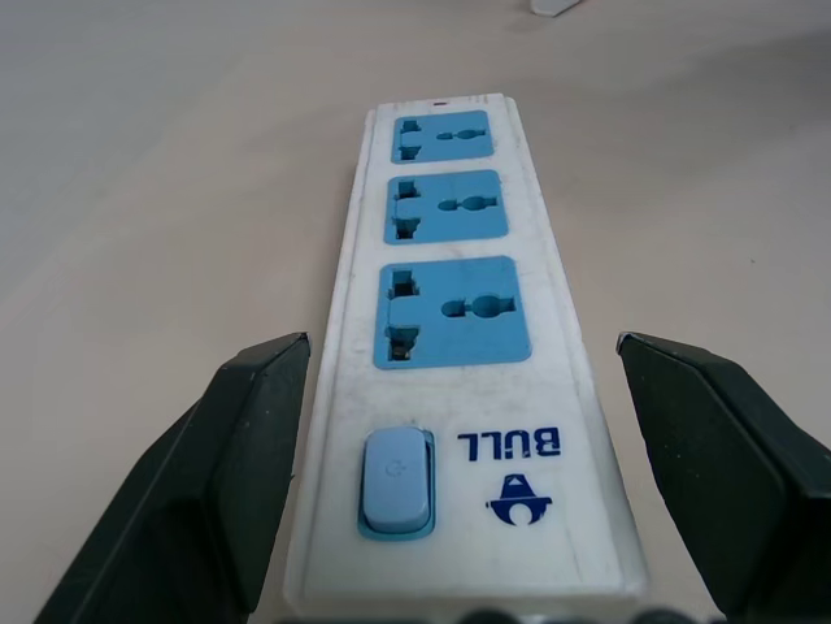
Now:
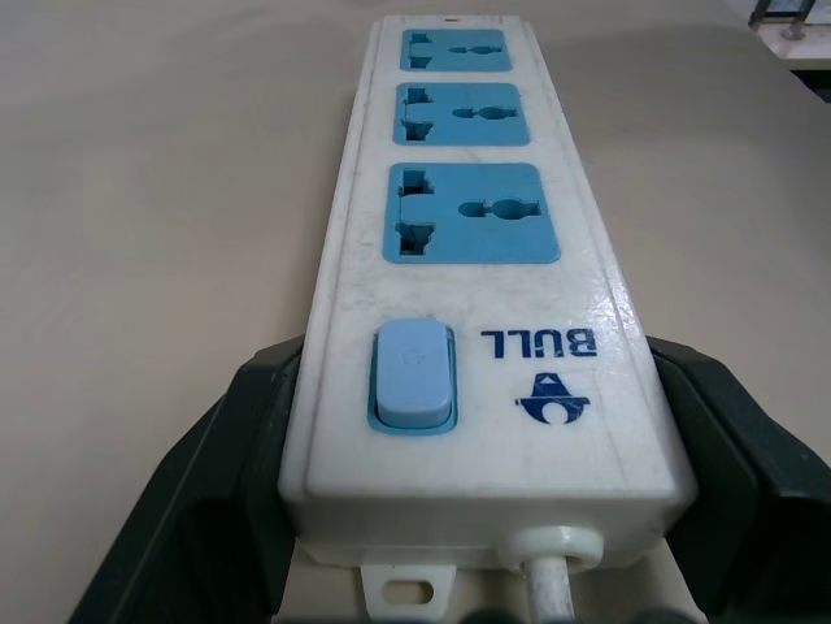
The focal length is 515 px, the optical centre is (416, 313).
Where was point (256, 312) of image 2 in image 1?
hidden
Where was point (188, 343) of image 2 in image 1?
hidden
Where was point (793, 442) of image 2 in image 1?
on the gripper
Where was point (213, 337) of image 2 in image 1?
hidden
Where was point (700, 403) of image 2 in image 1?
on the gripper
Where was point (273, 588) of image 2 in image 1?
on the gripper
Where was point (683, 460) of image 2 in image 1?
on the gripper
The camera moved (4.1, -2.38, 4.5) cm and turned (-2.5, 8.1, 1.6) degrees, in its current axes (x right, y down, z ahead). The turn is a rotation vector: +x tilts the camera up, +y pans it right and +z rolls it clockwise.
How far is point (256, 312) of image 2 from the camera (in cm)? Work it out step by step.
In image 1: hidden, so can't triangulate
Estimated depth ≈ 12.9 cm
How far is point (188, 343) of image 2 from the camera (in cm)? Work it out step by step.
In image 1: hidden, so can't triangulate
Estimated depth ≈ 12.3 cm
